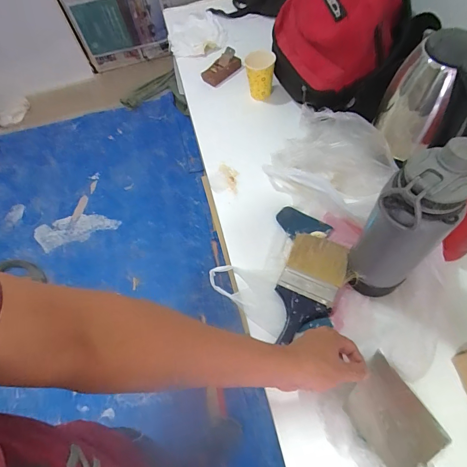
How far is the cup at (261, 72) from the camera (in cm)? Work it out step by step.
Edge pixels: (261, 49), (255, 100)
Real size ≈ 12.4 cm
Size in the image = √((261 − 255)² + (100 − 49)²) = 51 px
Focal length ≈ 330 px
Distance from the camera = focal length × real size / size in the image = 330 × 12.4 / 51 = 80.2 cm
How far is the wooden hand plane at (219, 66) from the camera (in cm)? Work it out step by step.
Edge pixels: (234, 50), (203, 81)
Real size ≈ 11.6 cm
Size in the image = √((234 − 203)² + (81 − 50)²) = 44 px
Distance from the camera = focal length × real size / size in the image = 330 × 11.6 / 44 = 87.0 cm
